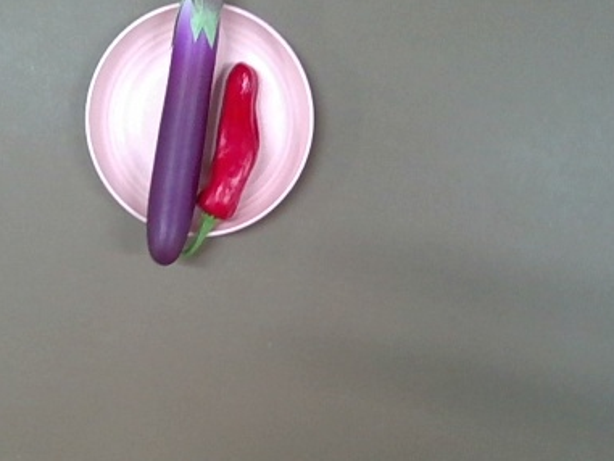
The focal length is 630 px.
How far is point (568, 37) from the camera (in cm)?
52.9
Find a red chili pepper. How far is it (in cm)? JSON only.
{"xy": [236, 153], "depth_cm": 52.7}
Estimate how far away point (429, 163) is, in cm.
55.8
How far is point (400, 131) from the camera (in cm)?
55.5
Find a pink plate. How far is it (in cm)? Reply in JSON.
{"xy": [128, 84], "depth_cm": 55.3}
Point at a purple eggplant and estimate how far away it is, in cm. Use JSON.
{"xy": [195, 29], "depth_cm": 49.2}
